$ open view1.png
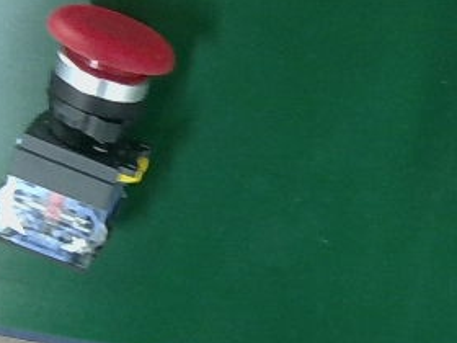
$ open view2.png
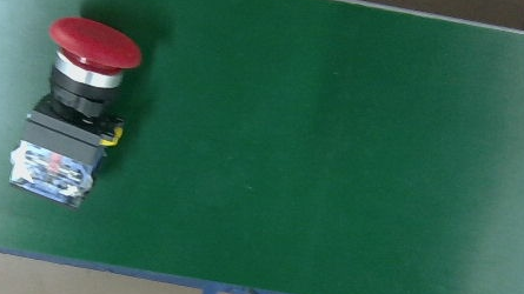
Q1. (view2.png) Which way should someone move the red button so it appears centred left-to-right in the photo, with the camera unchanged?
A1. Right.

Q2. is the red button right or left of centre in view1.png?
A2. Left.

